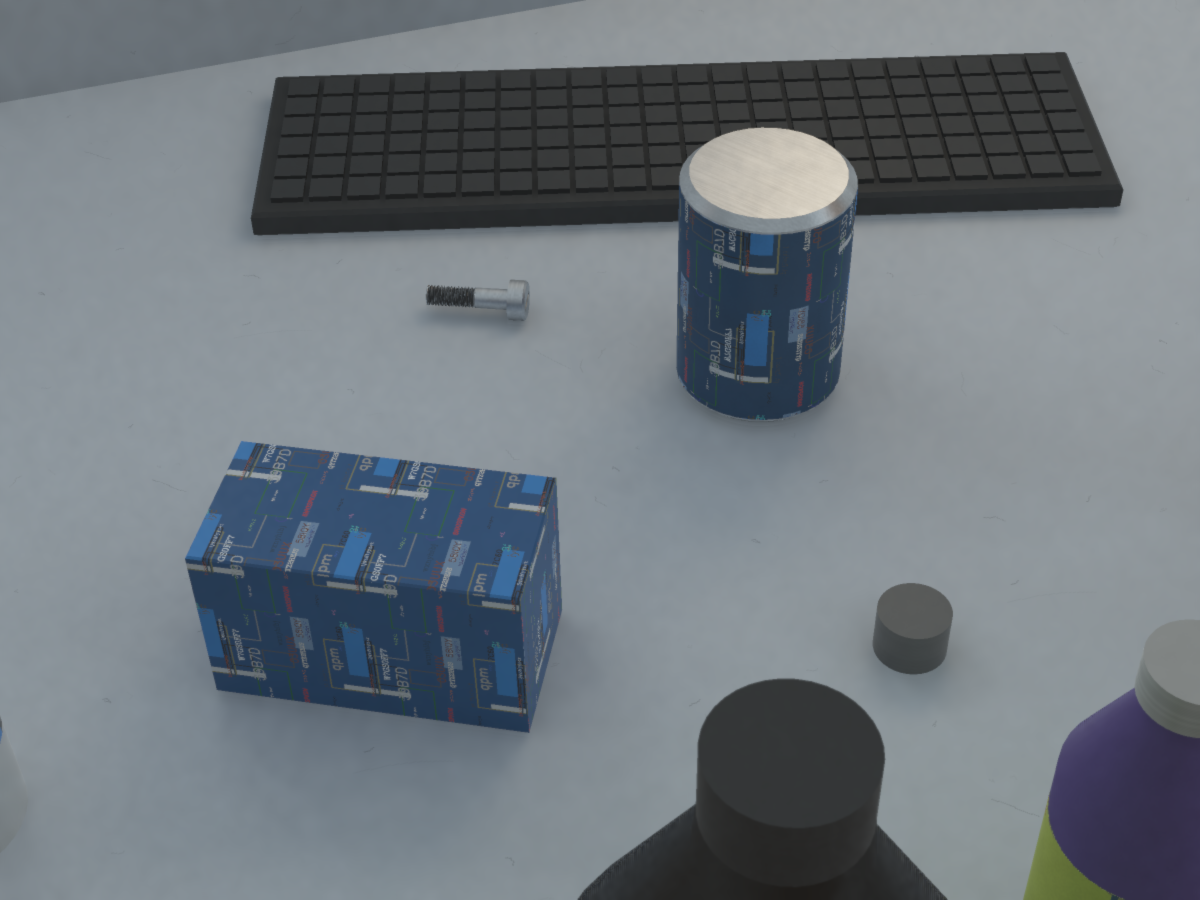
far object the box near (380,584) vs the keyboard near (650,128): the keyboard
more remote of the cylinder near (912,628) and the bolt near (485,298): the bolt
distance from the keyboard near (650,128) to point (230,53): 26 centimeters
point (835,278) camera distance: 77 centimeters
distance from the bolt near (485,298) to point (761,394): 15 centimeters
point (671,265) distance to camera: 90 centimeters
